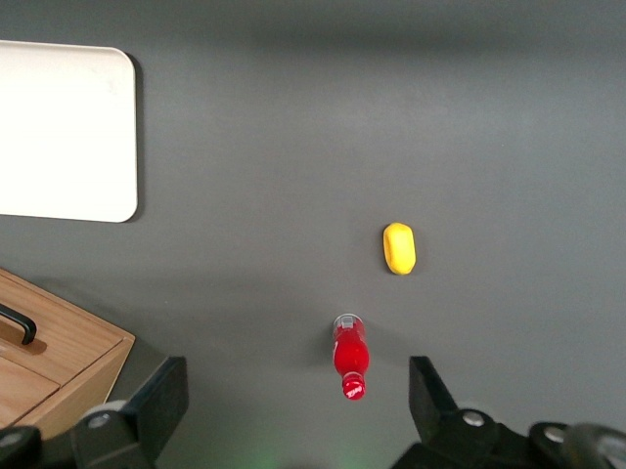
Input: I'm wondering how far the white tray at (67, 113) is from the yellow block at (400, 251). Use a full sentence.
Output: Taking depth into account, the yellow block at (400, 251) and the white tray at (67, 113) are 22.2 inches apart.
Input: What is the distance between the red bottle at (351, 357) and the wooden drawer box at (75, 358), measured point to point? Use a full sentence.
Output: The estimated distance from the wooden drawer box at (75, 358) to the red bottle at (351, 357) is 15.8 inches.
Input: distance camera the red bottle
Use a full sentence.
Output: Relative to the camera, the red bottle sits at a depth of 20.1 inches.
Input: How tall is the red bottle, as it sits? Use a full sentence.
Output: The red bottle rises 7.5 inches from the tabletop.
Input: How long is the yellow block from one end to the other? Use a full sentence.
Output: The overall length of the yellow block works out to 3.1 inches.
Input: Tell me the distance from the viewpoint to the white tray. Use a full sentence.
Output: From where the picture was taken, the white tray is about 23.2 inches away.
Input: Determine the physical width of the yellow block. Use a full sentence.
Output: The breadth of the yellow block is about 1.9 inches.
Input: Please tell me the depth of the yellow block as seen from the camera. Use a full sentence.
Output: Along the camera's viewing axis, the yellow block is 22.6 inches out.
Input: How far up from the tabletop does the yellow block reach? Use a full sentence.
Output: As it sits, the yellow block is 1.8 inches tall.
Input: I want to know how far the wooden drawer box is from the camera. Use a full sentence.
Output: The scene depth at the wooden drawer box is 21.4 inches.
